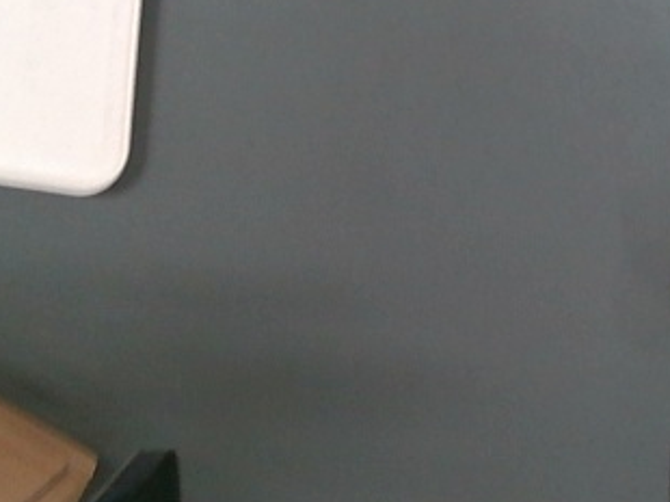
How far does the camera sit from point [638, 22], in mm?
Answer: 525
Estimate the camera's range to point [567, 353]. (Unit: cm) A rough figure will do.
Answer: 58
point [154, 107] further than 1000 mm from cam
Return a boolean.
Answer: false
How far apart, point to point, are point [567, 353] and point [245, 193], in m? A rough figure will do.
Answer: 0.25
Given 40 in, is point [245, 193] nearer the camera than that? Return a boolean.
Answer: true
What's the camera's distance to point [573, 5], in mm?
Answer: 530
